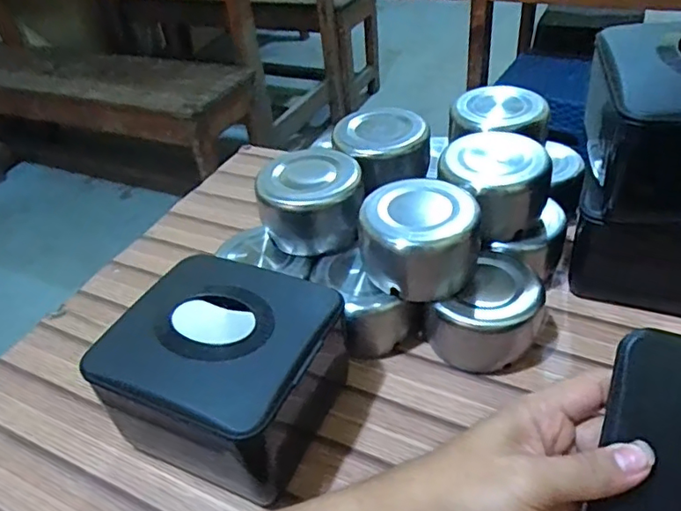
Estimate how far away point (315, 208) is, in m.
0.414
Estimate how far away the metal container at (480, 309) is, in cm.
41.2
